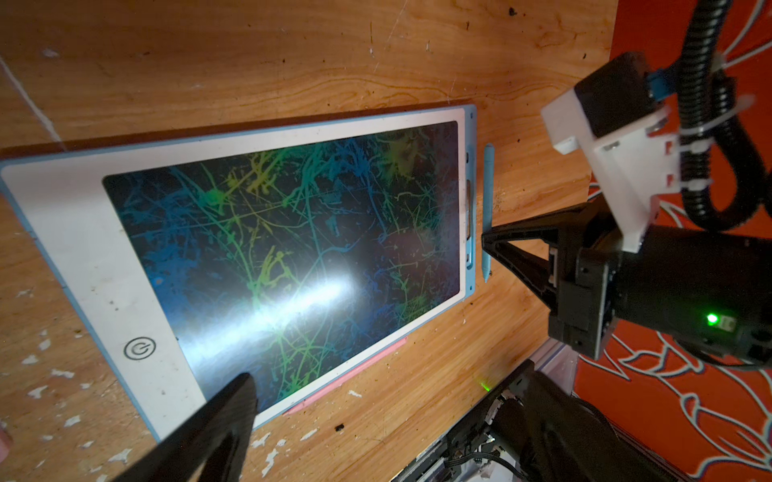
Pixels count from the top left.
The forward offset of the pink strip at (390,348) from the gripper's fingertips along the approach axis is 4.9 inches.
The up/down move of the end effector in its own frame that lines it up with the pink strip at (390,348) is 4.8 inches down.
